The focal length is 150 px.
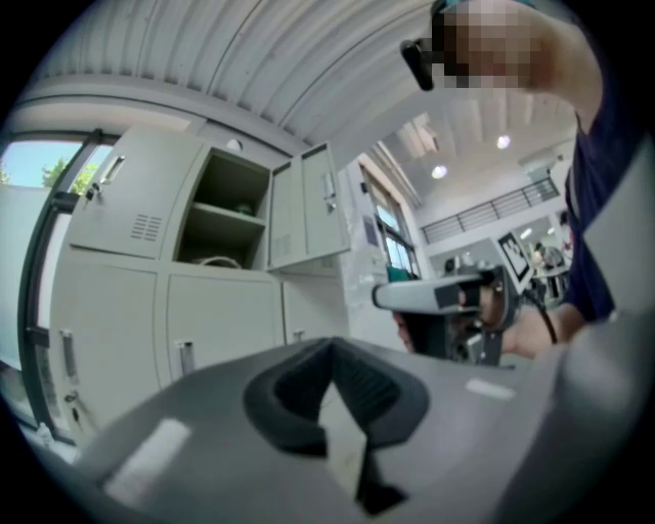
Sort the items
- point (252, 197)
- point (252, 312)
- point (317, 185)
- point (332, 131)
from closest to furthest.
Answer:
point (252, 312) < point (317, 185) < point (252, 197) < point (332, 131)

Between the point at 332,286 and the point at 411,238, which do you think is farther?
the point at 411,238

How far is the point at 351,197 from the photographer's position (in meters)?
2.06

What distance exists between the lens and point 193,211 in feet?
1.24

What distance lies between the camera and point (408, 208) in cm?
538.1

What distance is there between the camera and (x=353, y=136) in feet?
3.83

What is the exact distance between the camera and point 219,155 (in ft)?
1.37

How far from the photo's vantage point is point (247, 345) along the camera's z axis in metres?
0.33

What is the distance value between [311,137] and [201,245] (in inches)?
59.58

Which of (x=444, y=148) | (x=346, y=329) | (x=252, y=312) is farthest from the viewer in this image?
(x=444, y=148)

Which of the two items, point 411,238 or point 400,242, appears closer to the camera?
point 400,242

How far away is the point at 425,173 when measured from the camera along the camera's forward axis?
4.59 meters

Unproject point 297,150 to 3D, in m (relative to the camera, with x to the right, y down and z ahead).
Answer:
(-0.314, -1.110, 1.321)

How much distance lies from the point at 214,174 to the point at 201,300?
1.664 feet

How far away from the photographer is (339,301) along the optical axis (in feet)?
1.96

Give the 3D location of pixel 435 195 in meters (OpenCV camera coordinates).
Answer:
(4.410, -2.752, 5.348)

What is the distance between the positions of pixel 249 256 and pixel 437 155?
6.06 meters

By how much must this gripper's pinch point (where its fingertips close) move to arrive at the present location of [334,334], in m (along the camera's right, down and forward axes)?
(0.011, 0.208, 0.419)

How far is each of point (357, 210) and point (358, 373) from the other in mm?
2147

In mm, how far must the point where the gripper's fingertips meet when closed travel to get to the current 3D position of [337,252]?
257

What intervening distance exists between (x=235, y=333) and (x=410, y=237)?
5.87 m

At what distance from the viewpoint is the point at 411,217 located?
5.24 meters

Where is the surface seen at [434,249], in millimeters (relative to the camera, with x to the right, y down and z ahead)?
(4156, -516, 5370)

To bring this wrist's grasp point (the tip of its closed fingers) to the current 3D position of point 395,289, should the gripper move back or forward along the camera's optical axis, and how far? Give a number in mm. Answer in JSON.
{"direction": "forward", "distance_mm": 21}

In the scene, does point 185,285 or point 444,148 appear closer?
point 185,285

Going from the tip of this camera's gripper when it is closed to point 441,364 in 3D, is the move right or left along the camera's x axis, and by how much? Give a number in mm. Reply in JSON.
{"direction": "right", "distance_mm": 43}

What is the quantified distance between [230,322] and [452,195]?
7.69 metres
